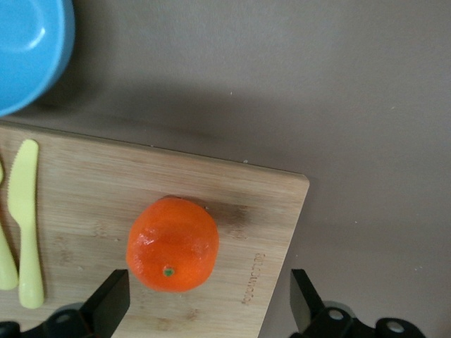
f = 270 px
relative to the orange at x=173, y=246, is the wooden cutting board at x=97, y=183 down or up in the photo
Answer in JSON.

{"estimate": "up"}

With respect to the picture, does the wooden cutting board at x=97, y=183 head down or up to reach the blue bowl at x=36, y=27? Answer in JSON.

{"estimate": "up"}

In this photo, with respect to the wooden cutting board at x=97, y=183, does the orange at x=173, y=246 appear left or right? Answer in JSON.

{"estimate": "right"}

For lining up with the blue bowl at x=36, y=27, which lateral direction is correct for the gripper? Answer in JSON.

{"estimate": "left"}

Would 8.2cm of travel straight ahead put the fingertips further forward than the blue bowl at x=36, y=27? Answer in JSON.

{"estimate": true}

